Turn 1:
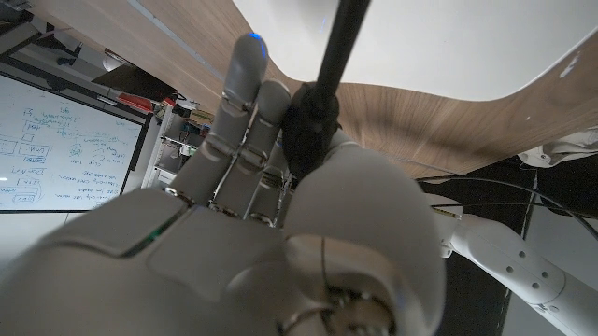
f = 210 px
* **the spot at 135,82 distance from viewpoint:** 65.7 cm
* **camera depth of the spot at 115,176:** 173.0 cm
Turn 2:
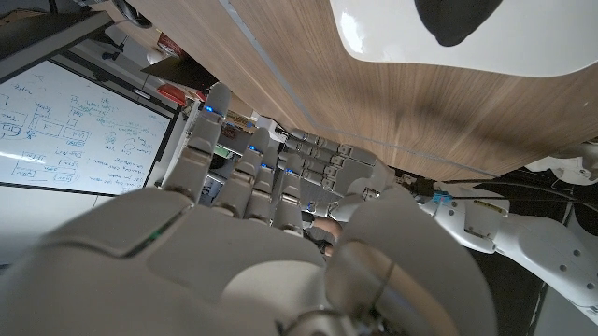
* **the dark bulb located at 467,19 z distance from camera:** 13.4 cm
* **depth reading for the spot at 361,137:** 57.9 cm
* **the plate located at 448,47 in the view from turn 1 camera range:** 14.3 cm
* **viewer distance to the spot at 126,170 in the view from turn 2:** 174.2 cm
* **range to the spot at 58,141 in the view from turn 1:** 139.4 cm
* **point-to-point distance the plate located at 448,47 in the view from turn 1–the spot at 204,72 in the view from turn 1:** 36.9 cm
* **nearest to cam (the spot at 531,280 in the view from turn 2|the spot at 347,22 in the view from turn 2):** The spot at 347,22 in the view from turn 2
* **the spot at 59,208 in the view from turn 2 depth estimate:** 164.8 cm
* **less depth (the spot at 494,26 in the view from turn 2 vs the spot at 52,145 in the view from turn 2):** The spot at 494,26 in the view from turn 2
